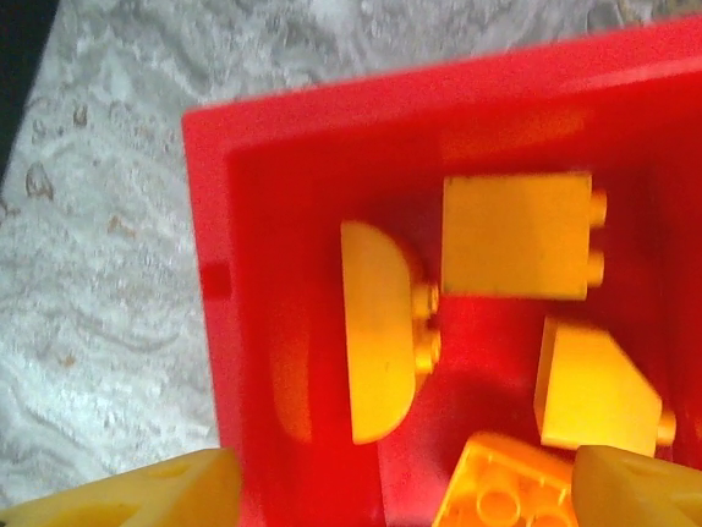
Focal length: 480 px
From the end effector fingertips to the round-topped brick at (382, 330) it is 5 cm.
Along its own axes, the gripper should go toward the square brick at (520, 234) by 3 cm to the right and 3 cm up.
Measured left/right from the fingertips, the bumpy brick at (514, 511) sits 3 cm to the right.
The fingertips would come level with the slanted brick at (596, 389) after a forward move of 3 cm.
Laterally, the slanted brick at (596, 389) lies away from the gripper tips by 5 cm to the right.
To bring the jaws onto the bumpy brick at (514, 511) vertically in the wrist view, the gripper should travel 5 cm down.
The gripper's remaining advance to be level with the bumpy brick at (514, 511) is 3 cm.
